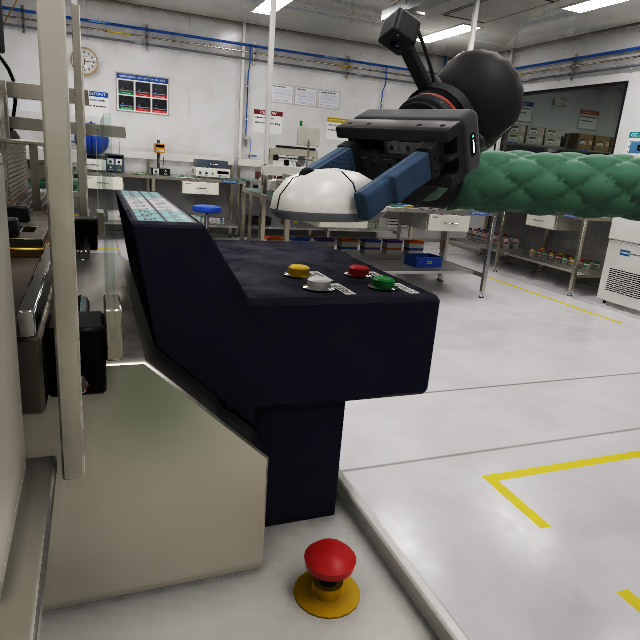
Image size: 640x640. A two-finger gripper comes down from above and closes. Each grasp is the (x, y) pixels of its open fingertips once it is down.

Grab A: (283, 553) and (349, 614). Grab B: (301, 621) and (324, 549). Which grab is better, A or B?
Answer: B

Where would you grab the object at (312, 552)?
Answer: [[281, 606], [369, 562]]

